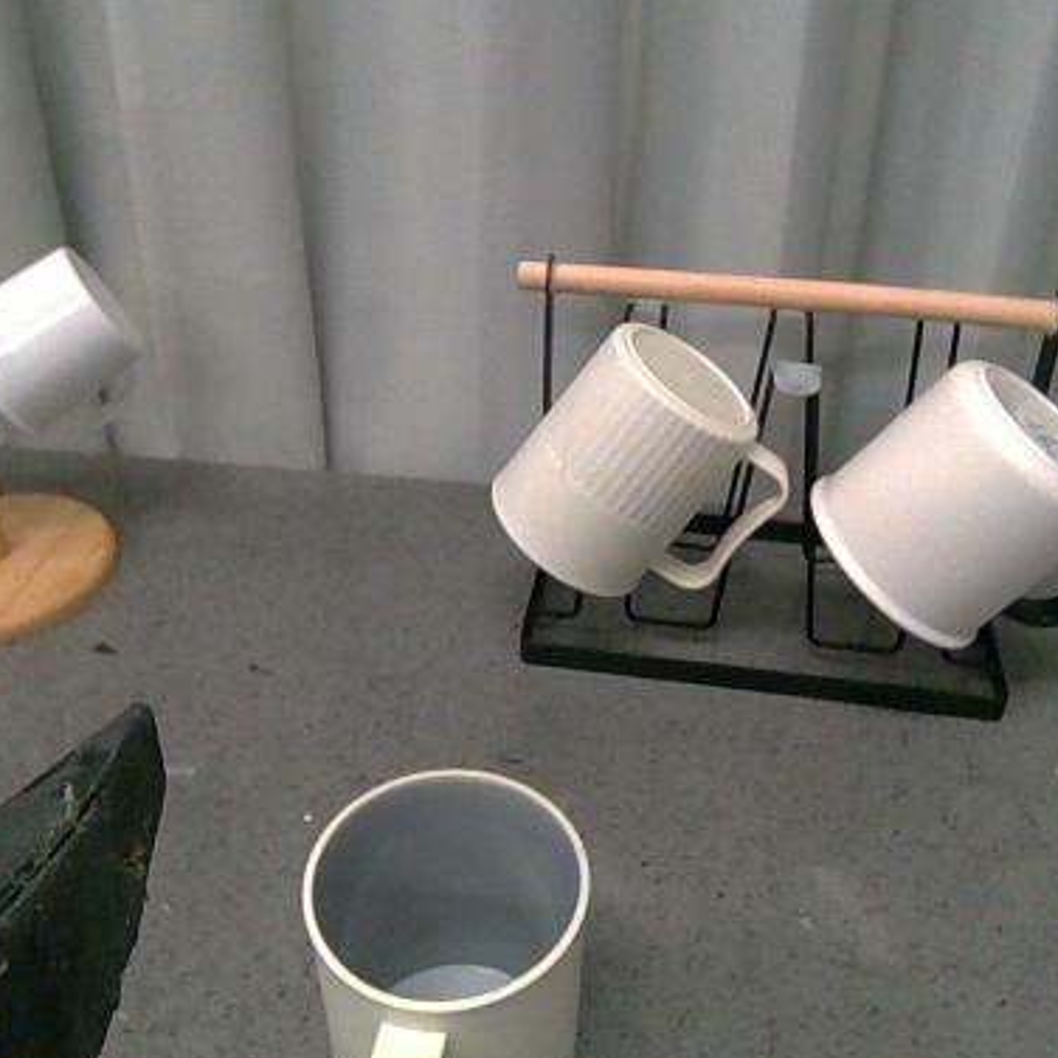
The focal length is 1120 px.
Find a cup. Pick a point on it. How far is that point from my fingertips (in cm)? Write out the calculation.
Where the fingertips would meet: at (596, 735), depth: about 10.0 cm
Cup: at (654, 426), depth: about 45.1 cm
Forward = object depth - fingertip depth = 45.1 - 10.0 = 35.1 cm
Right of the fingertips: about 5.0 cm
Down from the fingertips: about -4.6 cm
Total distance = sqrt(forward^2 + right^2 + down^2) = sqrt(35.1^2 + 5.0^2 + (-4.6)^2) = 35.8 cm
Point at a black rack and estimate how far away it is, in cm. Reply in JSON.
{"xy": [783, 626], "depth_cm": 56.4}
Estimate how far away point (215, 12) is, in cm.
54.8
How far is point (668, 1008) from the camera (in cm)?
38.7
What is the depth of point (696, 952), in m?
0.405
